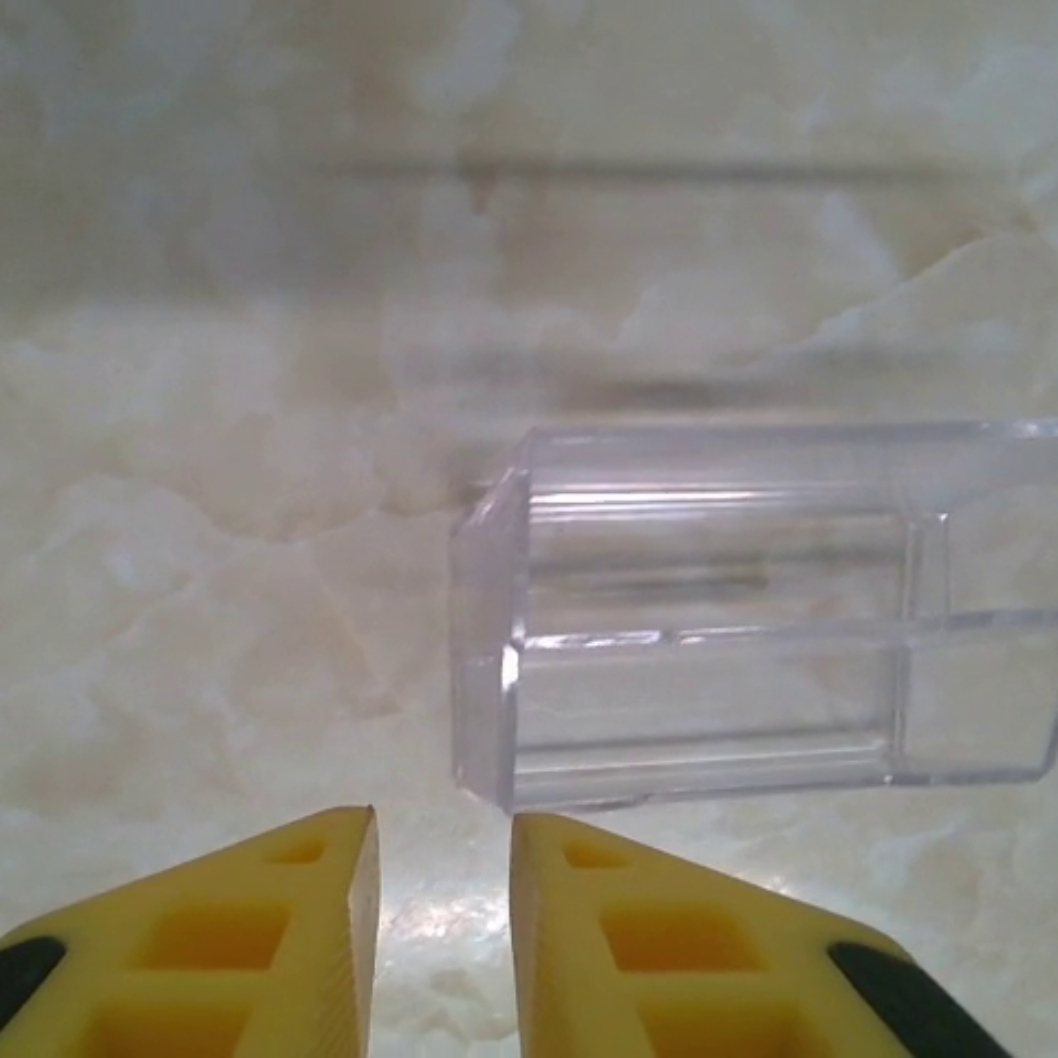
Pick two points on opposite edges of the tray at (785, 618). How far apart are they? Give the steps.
True size ≈ 8.4 cm
Edge pixels: (801, 427), (810, 787)
Size in the image = √((810 − 801)² + (787 − 427)²) = 360 px
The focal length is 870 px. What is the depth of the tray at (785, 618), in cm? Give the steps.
Distance = focal length × true size ÷ size in the image = 870 × 8.4 ÷ 360 = 20.3 cm
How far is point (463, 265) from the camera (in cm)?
17.7
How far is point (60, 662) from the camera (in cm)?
18.1
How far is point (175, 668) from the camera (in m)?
0.184
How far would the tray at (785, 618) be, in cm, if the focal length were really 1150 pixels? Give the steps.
Distance = focal length × true size ÷ size in the image = 1150 × 8.4 ÷ 360 = 26.8 cm
